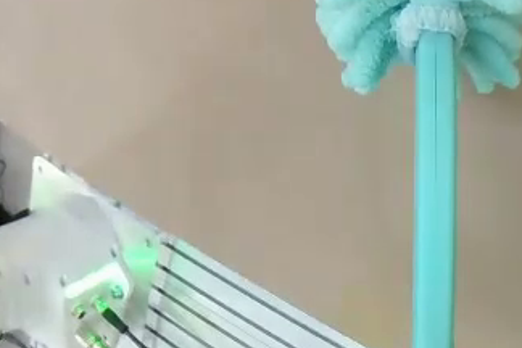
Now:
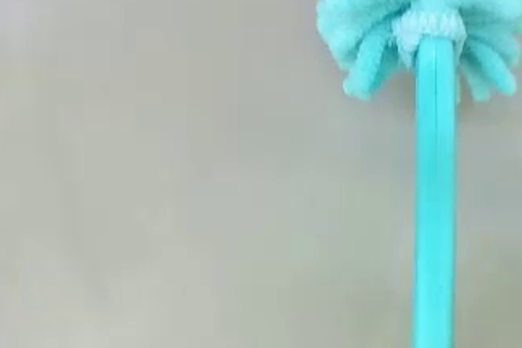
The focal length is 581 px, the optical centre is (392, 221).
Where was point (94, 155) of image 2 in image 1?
hidden
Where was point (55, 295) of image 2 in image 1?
[311, 189]
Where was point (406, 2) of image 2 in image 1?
moved
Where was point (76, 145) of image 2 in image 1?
hidden
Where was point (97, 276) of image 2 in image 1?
[372, 175]
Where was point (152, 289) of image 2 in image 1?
hidden
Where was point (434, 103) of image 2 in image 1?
moved
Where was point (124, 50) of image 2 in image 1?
out of view
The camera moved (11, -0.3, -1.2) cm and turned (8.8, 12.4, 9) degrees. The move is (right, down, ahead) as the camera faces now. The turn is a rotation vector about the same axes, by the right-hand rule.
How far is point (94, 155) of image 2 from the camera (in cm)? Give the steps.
Same point in image 1: hidden, so can't triangulate
Depth by eye ≈ 34.6 cm
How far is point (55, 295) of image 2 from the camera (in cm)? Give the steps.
Same point in image 1: (311, 189)
Lens distortion: too large to triangulate
Depth by eye ≈ 36.2 cm
